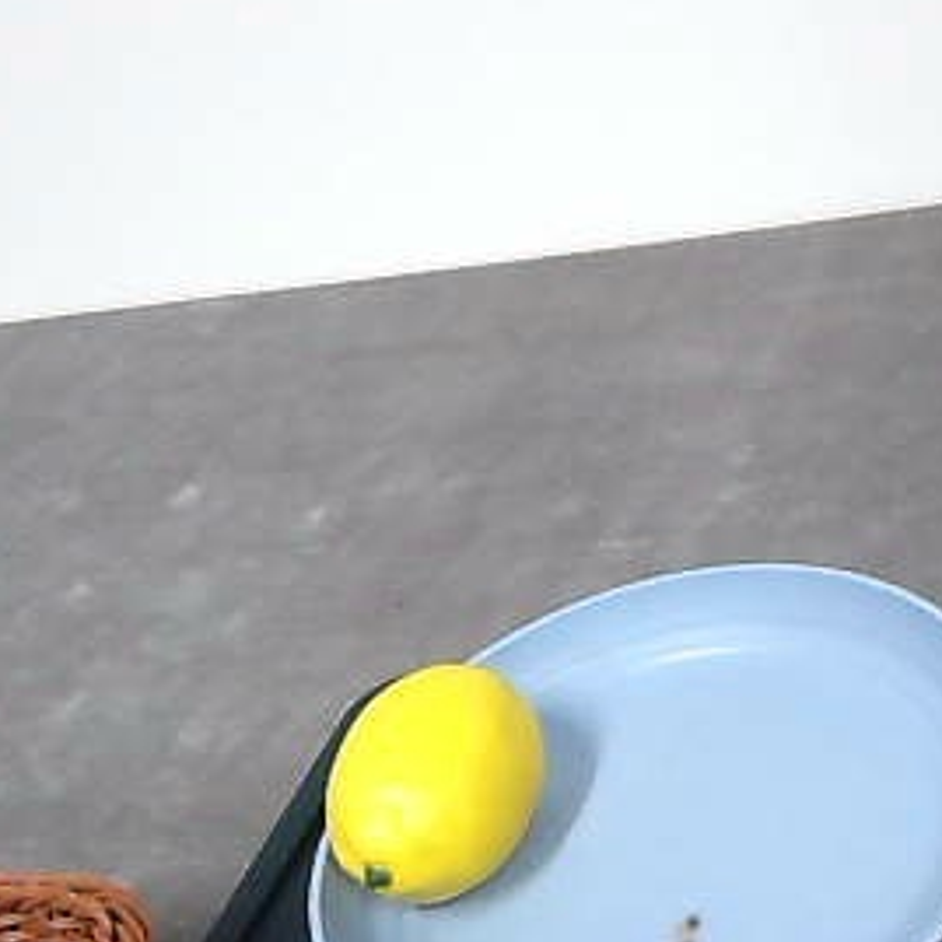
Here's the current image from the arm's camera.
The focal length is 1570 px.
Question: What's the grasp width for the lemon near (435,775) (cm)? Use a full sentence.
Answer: The estimated width of the lemon near (435,775) is 5.5 cm.

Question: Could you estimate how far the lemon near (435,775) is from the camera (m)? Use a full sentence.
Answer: The distance from the camera to the lemon near (435,775) is 0.422 m.

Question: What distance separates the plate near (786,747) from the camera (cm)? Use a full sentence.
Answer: From where the picture was taken, the plate near (786,747) is about 45.8 cm away.

